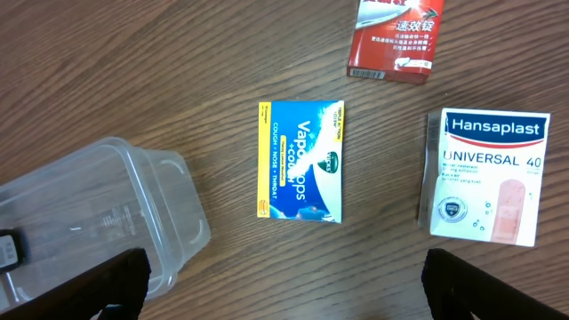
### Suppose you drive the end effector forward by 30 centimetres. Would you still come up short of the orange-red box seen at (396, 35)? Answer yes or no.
No

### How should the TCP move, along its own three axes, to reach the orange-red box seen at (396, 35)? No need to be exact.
Move the gripper 10 centimetres right, 7 centimetres up and 20 centimetres forward.

